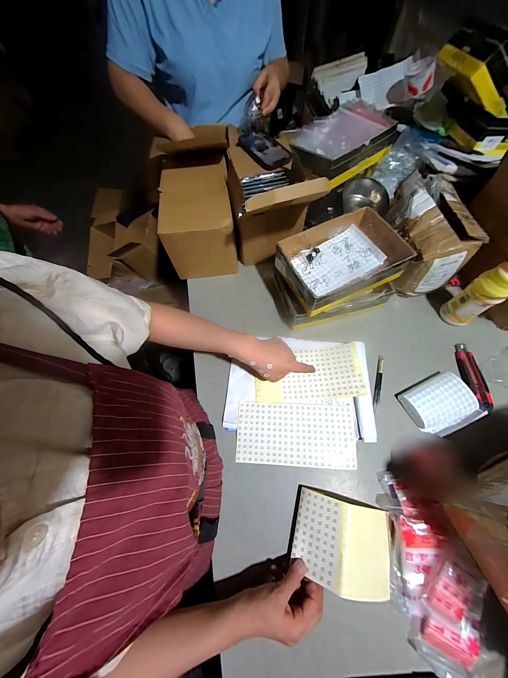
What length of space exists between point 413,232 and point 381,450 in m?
0.477

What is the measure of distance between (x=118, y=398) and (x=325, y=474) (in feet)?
1.364

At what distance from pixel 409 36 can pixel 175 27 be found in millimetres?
1003

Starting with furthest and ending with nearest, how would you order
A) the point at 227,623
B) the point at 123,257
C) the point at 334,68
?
1. the point at 334,68
2. the point at 123,257
3. the point at 227,623

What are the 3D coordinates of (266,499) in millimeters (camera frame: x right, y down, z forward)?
(26, 315, 459)

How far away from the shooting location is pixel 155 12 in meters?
0.542

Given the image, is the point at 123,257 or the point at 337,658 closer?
the point at 337,658

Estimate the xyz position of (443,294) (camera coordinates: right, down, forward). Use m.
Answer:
(0.496, -0.117, 0.611)

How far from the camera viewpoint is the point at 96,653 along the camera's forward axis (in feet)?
0.573

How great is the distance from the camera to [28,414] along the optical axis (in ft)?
0.566

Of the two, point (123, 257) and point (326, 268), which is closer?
point (326, 268)

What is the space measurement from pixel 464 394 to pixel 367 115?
2.491 ft

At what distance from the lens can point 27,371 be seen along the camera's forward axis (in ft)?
0.611

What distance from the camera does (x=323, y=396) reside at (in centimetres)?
51.9

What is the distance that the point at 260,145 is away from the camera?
0.633m

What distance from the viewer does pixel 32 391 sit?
0.582 ft

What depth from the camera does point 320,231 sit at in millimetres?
554

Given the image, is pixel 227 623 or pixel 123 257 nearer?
pixel 227 623

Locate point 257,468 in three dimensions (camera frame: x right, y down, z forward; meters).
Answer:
(0.008, 0.265, 0.476)

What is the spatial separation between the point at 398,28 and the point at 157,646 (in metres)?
1.928

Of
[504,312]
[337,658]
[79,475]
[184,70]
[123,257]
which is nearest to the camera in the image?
[79,475]

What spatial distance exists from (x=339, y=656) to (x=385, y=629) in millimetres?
85

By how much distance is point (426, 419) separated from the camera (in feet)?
1.546
